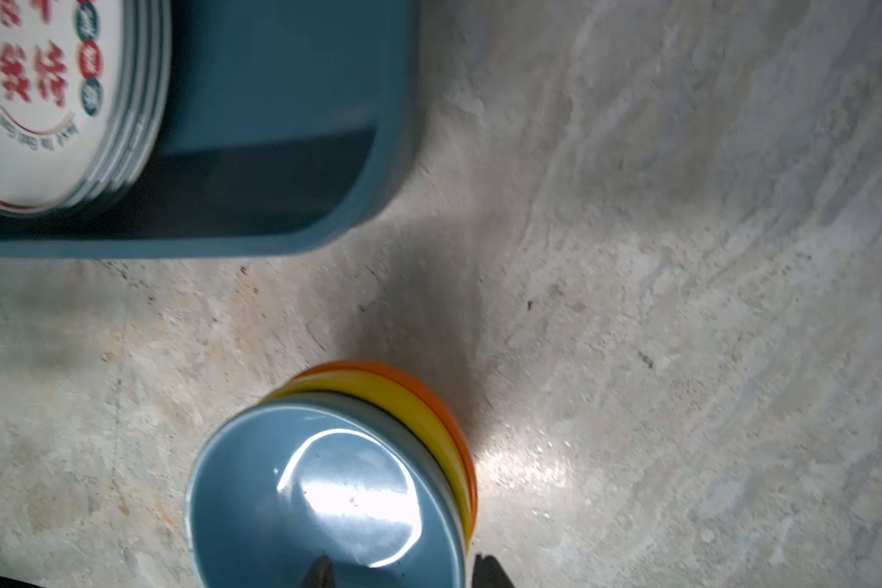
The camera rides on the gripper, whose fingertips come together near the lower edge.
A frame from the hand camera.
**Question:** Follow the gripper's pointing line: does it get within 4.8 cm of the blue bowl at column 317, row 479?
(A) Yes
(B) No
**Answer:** B

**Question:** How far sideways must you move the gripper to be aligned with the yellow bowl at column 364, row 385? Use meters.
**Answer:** 0.013 m to the left

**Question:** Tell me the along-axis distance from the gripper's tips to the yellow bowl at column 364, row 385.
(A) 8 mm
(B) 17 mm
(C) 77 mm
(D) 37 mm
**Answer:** C

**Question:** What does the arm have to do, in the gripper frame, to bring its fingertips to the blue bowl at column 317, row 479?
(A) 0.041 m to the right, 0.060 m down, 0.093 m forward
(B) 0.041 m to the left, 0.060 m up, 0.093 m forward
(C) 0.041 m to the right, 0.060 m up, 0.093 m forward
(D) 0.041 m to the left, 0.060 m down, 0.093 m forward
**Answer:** D

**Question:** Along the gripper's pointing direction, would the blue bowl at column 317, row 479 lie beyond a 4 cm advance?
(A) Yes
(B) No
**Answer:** A

